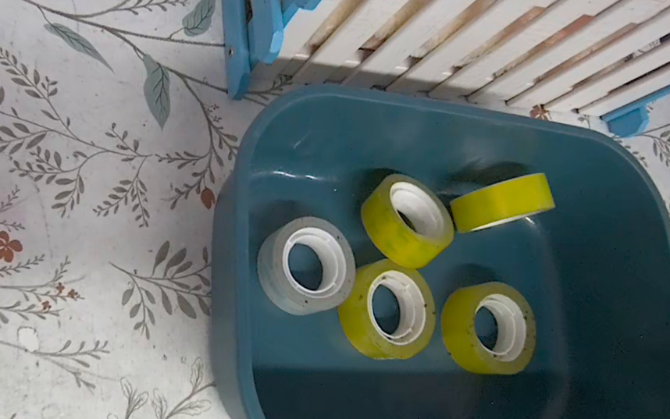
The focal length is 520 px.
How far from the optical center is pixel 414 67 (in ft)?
1.127

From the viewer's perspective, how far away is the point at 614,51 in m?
0.353

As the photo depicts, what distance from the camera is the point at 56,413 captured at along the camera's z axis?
0.209 meters

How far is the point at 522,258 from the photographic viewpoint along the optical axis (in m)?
0.375

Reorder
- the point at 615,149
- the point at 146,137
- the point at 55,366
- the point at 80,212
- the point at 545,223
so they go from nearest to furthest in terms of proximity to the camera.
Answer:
the point at 55,366 < the point at 80,212 < the point at 146,137 < the point at 615,149 < the point at 545,223

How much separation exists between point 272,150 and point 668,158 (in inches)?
12.33

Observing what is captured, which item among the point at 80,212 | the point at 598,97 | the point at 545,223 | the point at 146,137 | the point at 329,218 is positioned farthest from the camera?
the point at 598,97

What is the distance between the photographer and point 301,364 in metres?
0.276

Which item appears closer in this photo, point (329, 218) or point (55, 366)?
point (55, 366)

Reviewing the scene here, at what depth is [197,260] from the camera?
0.266 metres

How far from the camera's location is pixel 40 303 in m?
0.217

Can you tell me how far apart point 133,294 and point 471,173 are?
21.0 cm

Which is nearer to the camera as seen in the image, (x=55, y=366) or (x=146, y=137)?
(x=55, y=366)

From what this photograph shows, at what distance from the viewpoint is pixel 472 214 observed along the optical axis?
13.28 inches

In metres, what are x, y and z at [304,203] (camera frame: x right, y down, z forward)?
(-0.020, -0.003, 0.304)

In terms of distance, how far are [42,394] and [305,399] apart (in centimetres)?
13.1

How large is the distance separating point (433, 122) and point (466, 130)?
0.87 inches

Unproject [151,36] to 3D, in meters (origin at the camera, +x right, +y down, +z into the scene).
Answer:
(-0.102, -0.091, 0.284)

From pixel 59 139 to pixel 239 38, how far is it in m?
0.110

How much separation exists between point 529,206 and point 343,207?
0.321 feet

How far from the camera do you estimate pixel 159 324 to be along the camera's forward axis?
0.807ft

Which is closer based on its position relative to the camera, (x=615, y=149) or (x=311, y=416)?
(x=311, y=416)

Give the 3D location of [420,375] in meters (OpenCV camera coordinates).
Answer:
(0.043, 0.086, 0.309)
